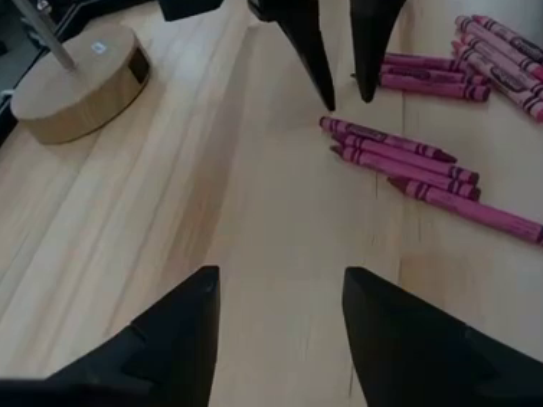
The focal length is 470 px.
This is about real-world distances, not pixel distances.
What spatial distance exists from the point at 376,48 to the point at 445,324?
8.47 inches

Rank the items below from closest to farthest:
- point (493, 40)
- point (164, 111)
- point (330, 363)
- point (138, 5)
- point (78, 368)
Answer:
1. point (78, 368)
2. point (330, 363)
3. point (493, 40)
4. point (164, 111)
5. point (138, 5)

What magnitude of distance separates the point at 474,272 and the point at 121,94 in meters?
0.322

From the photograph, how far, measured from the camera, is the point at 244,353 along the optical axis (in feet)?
0.753

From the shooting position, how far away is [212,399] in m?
0.219

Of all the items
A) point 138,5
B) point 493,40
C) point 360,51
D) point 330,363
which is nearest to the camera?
point 330,363

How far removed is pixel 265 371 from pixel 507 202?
0.477 ft

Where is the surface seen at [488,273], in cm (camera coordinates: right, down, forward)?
(9.8, 3.2, 21.7)

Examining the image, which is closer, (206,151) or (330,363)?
(330,363)

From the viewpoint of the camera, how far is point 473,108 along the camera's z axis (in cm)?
28.5

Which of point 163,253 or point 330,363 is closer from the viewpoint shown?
point 330,363

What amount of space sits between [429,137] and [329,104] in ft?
0.204

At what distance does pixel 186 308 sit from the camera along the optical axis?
8.0 cm

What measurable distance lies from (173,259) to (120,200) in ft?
0.270

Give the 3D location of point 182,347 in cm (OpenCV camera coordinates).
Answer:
(-1.3, 2.1, 6.6)

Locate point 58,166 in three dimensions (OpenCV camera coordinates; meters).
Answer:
(-0.186, -0.033, 0.395)

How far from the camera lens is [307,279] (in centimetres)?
24.5

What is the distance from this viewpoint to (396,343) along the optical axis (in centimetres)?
8.0

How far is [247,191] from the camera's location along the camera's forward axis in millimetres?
301

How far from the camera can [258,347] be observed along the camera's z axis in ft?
0.751

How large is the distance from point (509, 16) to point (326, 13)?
0.145m

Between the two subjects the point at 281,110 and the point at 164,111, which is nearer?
the point at 281,110

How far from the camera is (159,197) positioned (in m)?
0.325
